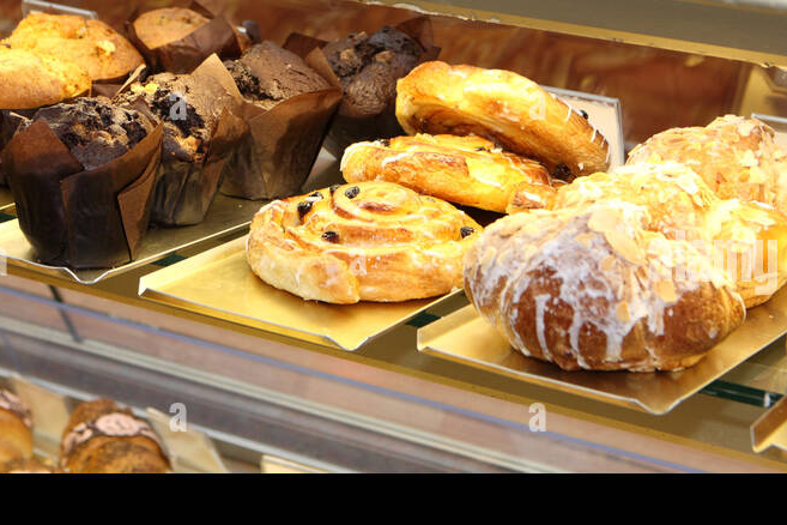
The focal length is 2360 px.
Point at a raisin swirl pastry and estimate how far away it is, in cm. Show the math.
Location: (361, 246)
Opposite edges: (246, 246), (477, 236)
Apparent span = sqrt((477 - 246)**2 + (246 - 236)**2) = 231 px
True span ~ 12.1 cm
Distance = focal length * true span / apparent span = 2360 * 12.1 / 231 = 123.6 cm
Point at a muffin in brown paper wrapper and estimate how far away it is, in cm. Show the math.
Location: (80, 197)
Opposite edges: (7, 179), (151, 213)
Apparent span = sqrt((151 - 7)**2 + (213 - 179)**2) = 148 px
True span ~ 7.9 cm
Distance = focal length * true span / apparent span = 2360 * 7.9 / 148 = 126.0 cm
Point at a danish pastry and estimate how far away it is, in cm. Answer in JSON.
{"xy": [768, 180], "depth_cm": 124.2}
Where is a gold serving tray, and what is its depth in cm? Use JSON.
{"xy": [609, 386], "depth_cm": 114.4}
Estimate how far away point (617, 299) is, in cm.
113.3
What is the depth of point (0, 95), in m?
1.390
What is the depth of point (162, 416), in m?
1.322
